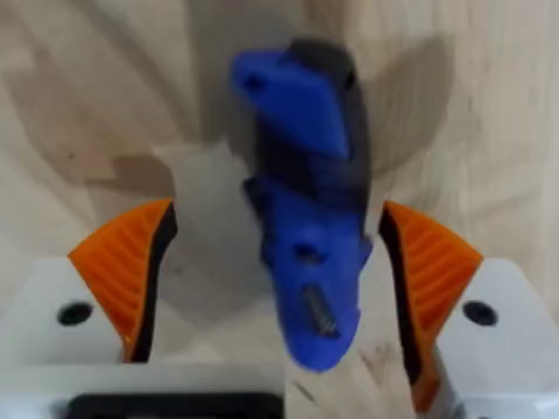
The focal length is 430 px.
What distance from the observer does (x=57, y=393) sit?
0.096 m

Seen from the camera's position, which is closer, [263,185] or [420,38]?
[420,38]

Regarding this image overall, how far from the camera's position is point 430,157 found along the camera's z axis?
0.212 metres

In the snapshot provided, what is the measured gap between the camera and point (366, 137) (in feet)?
0.631

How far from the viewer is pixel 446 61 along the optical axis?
177 mm

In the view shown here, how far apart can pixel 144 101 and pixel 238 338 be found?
18.5cm

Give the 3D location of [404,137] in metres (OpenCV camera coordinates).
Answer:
(0.058, -0.034, 0.201)

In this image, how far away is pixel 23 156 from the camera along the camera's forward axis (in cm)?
17.6

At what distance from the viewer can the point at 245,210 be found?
216 millimetres

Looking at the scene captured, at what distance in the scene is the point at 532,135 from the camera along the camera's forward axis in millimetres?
212

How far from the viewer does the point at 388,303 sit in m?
0.294

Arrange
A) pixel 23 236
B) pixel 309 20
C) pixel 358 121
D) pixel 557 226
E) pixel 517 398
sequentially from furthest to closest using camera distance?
pixel 557 226 → pixel 23 236 → pixel 358 121 → pixel 309 20 → pixel 517 398

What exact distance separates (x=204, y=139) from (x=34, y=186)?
8.0 cm

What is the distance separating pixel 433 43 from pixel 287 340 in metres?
0.167

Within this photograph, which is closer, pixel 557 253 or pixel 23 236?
pixel 23 236

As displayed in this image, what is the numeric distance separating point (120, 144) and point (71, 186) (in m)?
0.033

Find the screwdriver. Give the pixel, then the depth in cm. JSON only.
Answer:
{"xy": [304, 185], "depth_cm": 18.9}

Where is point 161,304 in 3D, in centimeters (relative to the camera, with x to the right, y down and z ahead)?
(-7.2, 5.8, 25.7)
